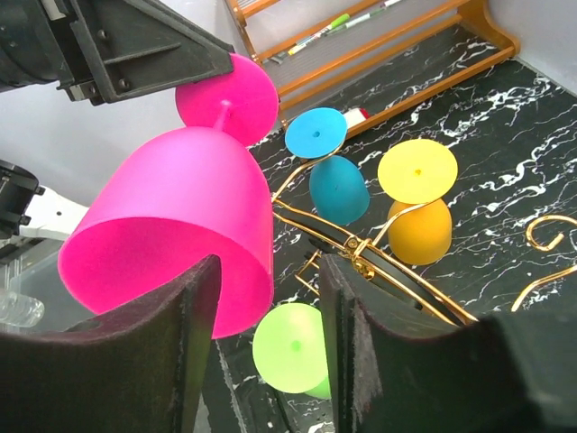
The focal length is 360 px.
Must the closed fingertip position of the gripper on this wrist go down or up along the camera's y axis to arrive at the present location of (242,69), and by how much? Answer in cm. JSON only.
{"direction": "up", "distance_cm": 11.9}

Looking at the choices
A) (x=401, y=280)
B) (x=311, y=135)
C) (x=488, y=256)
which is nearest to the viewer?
(x=401, y=280)

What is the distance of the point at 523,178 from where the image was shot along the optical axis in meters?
0.591

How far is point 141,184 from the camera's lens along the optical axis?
0.443 feet

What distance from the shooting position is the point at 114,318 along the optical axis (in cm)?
7.9

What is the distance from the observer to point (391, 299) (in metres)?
0.094

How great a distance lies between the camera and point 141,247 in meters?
0.175

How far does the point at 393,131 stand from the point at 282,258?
1.123ft

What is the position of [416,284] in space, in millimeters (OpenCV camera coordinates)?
(108, 55, 298)

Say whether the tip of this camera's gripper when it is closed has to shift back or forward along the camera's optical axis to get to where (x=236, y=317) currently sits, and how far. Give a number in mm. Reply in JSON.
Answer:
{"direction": "forward", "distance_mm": 25}

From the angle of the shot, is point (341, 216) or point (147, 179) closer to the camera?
point (147, 179)

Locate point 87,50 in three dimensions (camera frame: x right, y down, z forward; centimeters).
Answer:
(-12.4, -10.4, 21.5)

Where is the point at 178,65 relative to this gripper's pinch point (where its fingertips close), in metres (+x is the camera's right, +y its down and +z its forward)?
(-0.065, -0.119, 0.083)

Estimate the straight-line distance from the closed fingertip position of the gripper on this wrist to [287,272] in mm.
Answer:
505

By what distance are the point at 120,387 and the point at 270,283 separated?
0.328ft

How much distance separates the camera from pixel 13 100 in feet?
2.024

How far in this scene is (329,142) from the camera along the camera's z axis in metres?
0.403

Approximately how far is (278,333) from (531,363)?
30.4cm

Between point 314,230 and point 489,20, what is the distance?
0.702m

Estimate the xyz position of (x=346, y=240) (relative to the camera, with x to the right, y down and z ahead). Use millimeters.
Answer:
(52, 19, 323)

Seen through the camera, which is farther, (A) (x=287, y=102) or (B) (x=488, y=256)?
(A) (x=287, y=102)

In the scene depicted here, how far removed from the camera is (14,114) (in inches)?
24.99

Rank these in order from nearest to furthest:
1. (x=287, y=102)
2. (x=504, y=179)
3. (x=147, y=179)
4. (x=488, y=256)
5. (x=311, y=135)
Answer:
(x=147, y=179), (x=311, y=135), (x=488, y=256), (x=504, y=179), (x=287, y=102)

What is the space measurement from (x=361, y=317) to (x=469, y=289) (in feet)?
1.747

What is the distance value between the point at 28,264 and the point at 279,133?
2.358ft

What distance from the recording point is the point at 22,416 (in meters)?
0.039
